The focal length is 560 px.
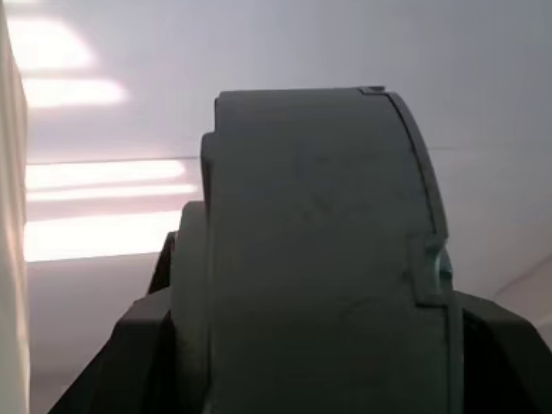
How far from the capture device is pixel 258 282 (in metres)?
0.071

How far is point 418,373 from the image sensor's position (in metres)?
0.069

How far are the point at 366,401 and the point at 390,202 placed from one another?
0.027m

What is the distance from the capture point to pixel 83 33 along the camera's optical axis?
77.3 cm

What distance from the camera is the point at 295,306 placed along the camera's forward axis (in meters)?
0.070

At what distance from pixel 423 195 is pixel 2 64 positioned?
2.492 ft

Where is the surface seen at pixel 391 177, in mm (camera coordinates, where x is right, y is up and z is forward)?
(16, 4, 81)

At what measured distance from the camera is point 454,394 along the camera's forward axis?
2.68 inches

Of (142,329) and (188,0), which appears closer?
(142,329)

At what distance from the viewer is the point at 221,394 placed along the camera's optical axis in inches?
2.62

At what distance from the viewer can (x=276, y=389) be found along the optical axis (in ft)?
0.221

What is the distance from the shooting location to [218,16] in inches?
31.64

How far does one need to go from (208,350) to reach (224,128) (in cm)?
3.5

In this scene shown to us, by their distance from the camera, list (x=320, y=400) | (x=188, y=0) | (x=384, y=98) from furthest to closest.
(x=188, y=0) > (x=384, y=98) > (x=320, y=400)

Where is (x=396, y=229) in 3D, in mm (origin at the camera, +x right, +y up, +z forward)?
(16, -3, 76)

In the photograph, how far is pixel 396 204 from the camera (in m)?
0.078

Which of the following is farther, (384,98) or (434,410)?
(384,98)

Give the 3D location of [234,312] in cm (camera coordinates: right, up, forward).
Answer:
(-0.5, -1.3, 7.0)

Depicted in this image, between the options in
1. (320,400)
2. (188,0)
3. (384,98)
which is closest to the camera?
(320,400)

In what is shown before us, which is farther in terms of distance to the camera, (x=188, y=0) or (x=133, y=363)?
(x=188, y=0)

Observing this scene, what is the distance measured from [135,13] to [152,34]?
0.038 meters
